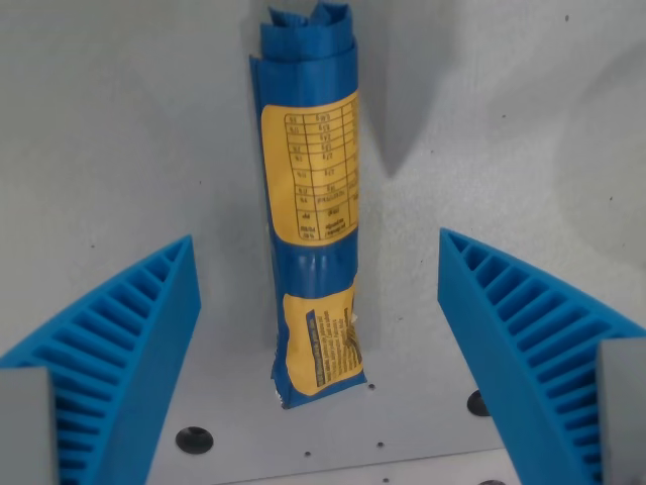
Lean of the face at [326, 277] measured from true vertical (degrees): 79
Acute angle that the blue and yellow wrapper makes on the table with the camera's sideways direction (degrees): 87
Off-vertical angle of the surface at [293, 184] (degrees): 68
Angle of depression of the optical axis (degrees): 62
